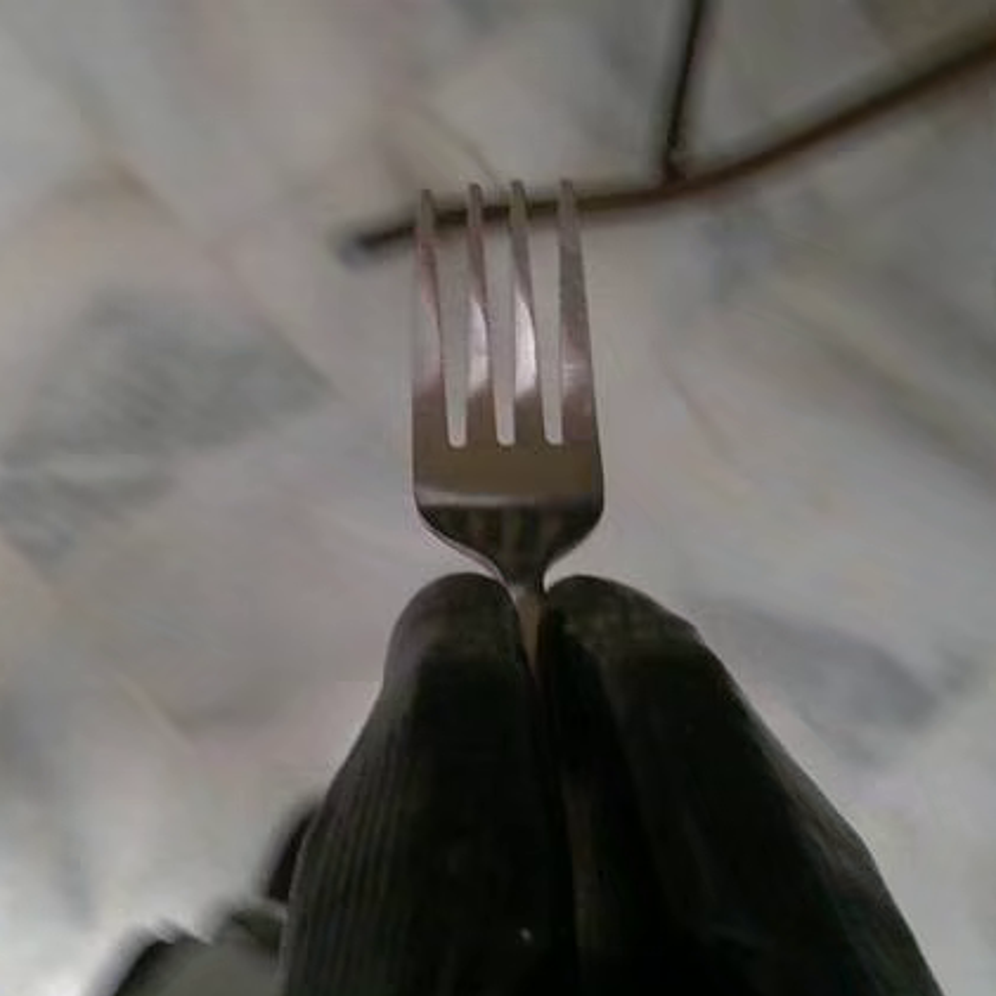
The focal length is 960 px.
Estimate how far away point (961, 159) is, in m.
0.865
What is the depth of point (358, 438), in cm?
70.2
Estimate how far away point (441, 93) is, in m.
0.819
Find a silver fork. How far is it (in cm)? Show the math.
Position in the image: (512, 502)
Edge pixels: (412, 426), (594, 419)
Span in the image = √((594 - 412)² + (426 - 419)²) = 182 px
Physical span ≈ 2.2 cm
Depth = focal length · physical span / span in the image = 960 · 2.2 / 182 = 11.6 cm
